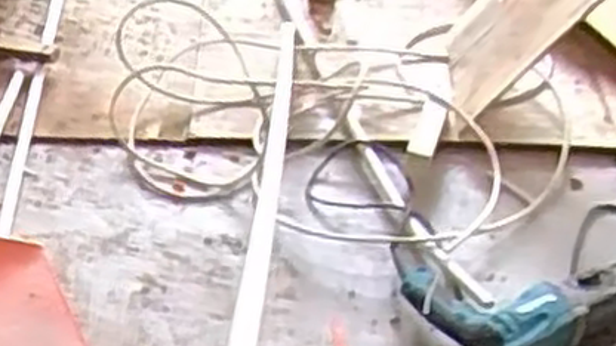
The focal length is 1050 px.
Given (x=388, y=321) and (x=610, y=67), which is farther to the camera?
(x=610, y=67)

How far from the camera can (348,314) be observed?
5.334 ft

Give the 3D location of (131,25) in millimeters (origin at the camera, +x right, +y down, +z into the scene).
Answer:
(-357, -297, 2113)

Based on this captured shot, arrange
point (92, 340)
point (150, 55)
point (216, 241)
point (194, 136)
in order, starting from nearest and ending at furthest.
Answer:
point (92, 340)
point (216, 241)
point (194, 136)
point (150, 55)

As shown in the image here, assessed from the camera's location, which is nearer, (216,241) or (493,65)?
(216,241)

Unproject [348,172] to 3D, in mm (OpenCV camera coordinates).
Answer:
(70, -1, 1868)

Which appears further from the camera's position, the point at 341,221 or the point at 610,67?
the point at 610,67

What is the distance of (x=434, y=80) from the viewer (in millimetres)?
2040

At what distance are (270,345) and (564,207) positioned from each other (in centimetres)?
61.9

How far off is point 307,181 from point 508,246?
1.168ft

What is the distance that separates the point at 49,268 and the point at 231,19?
2.525 feet

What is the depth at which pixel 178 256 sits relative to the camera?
5.529 feet

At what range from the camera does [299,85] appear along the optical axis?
193.6 centimetres

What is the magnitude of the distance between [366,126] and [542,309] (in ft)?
1.70

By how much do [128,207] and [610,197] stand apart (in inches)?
33.13

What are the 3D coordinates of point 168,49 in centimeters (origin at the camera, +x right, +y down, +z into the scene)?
(-28.2, -24.8, 210.9)

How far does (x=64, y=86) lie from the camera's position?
6.413 feet

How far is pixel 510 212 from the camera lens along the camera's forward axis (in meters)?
1.82

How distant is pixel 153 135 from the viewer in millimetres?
1918

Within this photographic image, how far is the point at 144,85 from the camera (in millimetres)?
1914

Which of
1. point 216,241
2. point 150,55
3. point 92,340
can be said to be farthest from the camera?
point 150,55

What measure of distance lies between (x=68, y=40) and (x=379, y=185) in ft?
2.44

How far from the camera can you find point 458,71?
205.6cm
